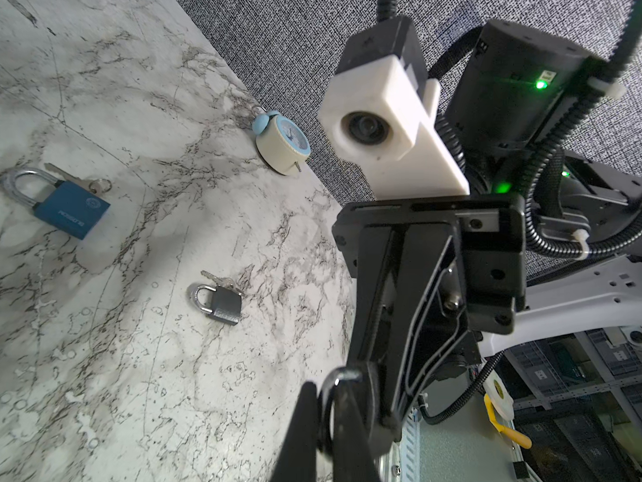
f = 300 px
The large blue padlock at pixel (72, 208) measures 3.2 centimeters across.
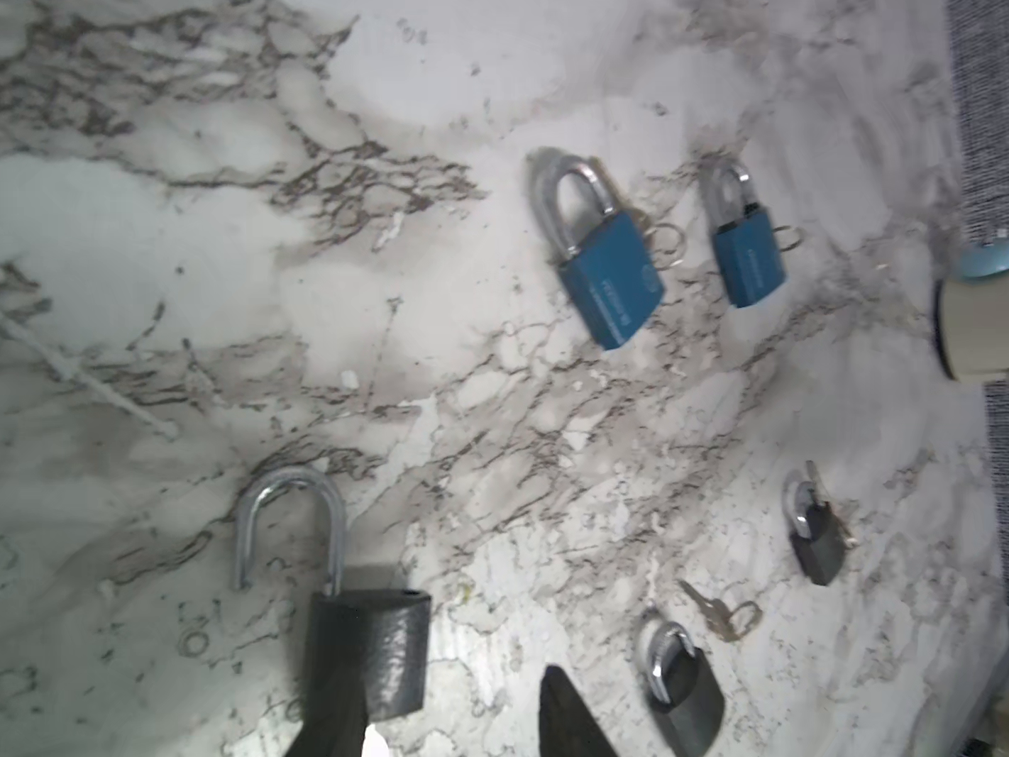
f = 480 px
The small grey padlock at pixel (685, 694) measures 2.9 centimeters across.
